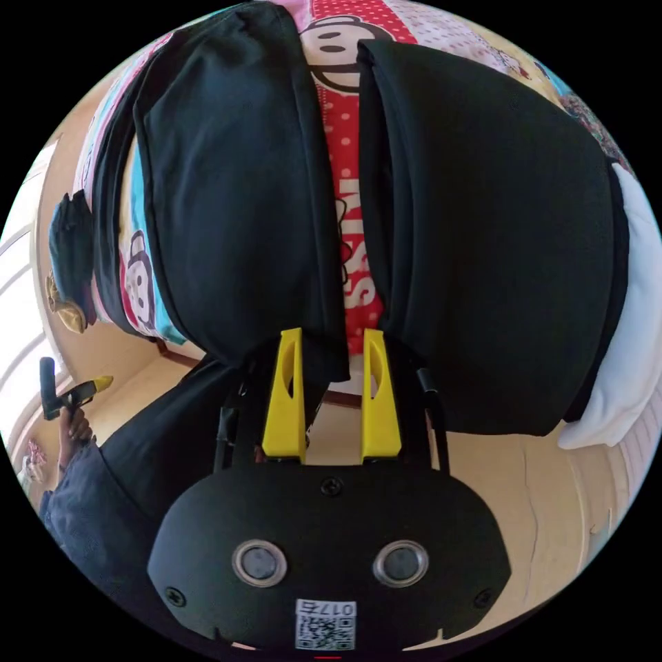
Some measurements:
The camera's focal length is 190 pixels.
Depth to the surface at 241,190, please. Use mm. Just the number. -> 99
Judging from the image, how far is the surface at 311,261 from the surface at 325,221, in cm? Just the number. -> 2.5
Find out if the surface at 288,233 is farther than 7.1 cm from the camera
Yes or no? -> Yes
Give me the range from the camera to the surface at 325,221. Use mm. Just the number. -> 93
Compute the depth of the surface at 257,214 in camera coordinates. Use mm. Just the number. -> 104
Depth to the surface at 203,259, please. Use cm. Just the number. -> 13.0
